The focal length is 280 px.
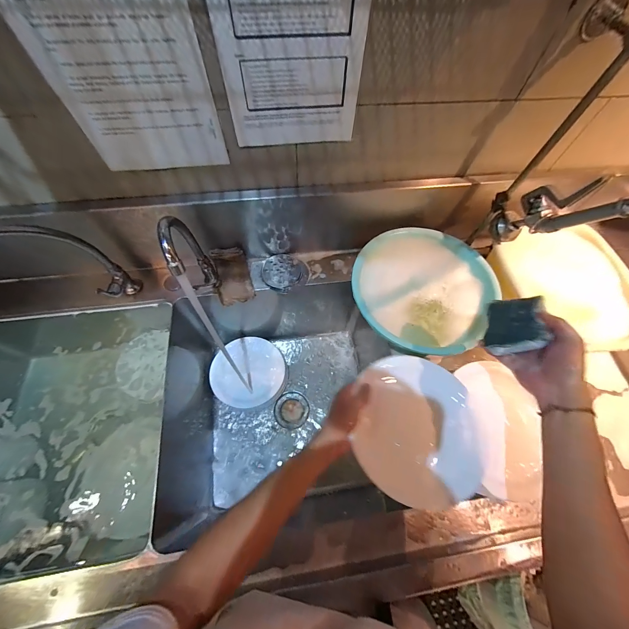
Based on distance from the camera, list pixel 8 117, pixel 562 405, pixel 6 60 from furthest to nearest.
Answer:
pixel 8 117 > pixel 6 60 > pixel 562 405

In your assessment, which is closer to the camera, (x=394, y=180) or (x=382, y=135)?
(x=382, y=135)

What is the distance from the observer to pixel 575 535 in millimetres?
305

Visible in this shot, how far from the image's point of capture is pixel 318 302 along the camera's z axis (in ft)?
3.541

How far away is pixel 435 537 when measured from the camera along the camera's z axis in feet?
1.676

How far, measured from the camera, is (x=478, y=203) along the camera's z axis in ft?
2.254

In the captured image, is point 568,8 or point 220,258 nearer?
point 568,8

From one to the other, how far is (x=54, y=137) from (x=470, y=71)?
70.2cm

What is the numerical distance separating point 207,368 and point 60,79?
0.722m

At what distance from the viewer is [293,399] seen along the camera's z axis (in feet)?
3.161

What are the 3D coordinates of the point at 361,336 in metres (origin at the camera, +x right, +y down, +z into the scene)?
(0.171, 0.081, 1.019)

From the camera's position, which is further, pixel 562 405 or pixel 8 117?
pixel 8 117

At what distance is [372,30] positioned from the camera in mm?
394

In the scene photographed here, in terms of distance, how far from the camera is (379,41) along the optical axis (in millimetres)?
408

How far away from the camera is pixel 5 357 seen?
0.717 m

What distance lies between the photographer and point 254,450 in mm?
884

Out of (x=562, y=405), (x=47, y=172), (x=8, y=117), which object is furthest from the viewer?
(x=47, y=172)

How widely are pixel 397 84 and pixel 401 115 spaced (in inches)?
2.11

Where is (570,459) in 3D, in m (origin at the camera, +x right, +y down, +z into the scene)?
(0.304, 0.173, 0.330)

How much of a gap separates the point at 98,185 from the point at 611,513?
916mm

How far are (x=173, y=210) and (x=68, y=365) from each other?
17.26 inches

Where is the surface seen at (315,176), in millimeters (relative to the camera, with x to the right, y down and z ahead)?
(2, -292, 594)

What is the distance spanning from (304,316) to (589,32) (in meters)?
0.922
